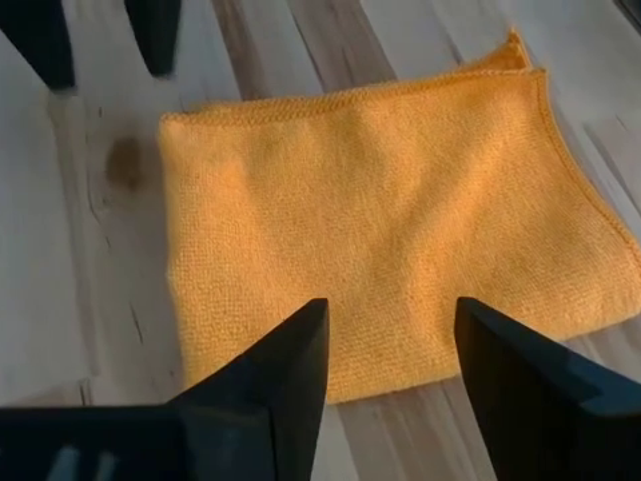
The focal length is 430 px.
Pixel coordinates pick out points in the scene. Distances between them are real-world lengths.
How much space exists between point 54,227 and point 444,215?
0.186m

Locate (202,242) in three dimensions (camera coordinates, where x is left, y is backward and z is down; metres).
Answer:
(0.055, -0.208, 0.001)

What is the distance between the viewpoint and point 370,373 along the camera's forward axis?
7.07 inches

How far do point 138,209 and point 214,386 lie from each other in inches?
6.75

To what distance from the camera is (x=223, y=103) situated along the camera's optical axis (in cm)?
23.9

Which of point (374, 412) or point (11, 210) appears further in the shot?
point (11, 210)

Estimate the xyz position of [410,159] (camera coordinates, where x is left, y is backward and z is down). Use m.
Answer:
(-0.047, -0.221, -0.042)

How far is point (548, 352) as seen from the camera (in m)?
0.072

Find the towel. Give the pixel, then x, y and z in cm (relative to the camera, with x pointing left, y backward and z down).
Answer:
(389, 214), at (-3.4, -21.0, -1.3)

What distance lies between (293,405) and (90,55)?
260mm

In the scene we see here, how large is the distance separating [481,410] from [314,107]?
0.606 feet

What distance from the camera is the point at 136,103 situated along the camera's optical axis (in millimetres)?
242

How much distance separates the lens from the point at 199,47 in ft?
0.845

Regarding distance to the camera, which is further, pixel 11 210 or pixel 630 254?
pixel 11 210

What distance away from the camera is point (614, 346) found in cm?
18.4

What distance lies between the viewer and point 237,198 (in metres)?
0.216

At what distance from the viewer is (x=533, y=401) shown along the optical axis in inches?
2.59
